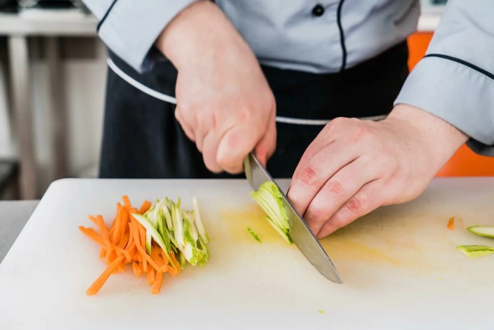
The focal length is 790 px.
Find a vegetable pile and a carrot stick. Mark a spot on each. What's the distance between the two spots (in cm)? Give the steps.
Vegetable pile: pixel (149, 241), depth ≈ 73.6 cm
Carrot stick: pixel (145, 255), depth ≈ 71.8 cm
Offset across the image ≈ 1.1 cm
Depth offset = 73.6 - 71.8 = 1.8 cm
Total distance = √(offset across the image² + depth offset²) = √(1.1² + 1.8²) = 2.1 cm
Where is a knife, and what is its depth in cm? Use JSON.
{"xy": [294, 223], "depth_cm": 75.0}
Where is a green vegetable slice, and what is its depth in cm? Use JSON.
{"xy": [273, 208], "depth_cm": 79.0}
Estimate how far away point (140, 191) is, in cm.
88.1
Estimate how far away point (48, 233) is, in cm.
77.4
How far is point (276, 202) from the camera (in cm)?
78.5
